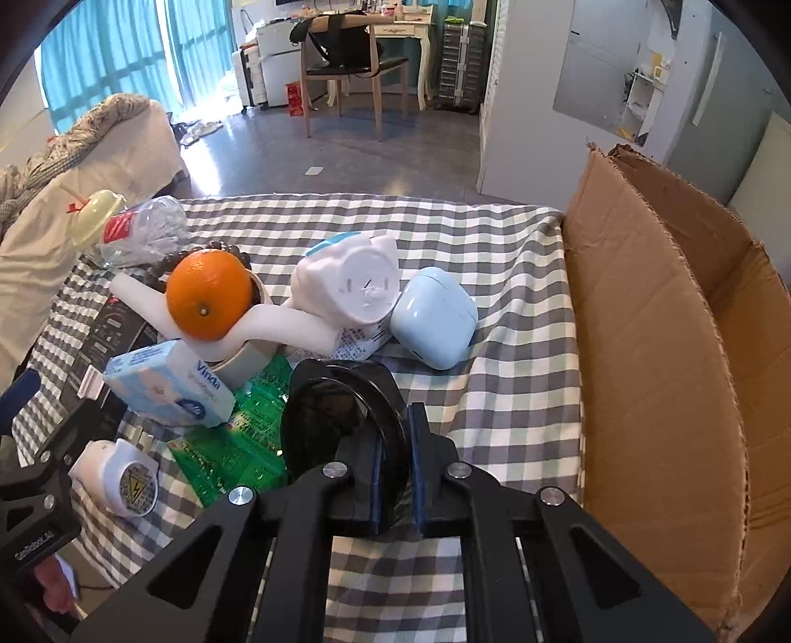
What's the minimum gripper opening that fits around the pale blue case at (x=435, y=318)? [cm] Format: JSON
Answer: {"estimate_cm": 4.6}
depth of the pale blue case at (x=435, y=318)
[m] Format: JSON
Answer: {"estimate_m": 0.156}
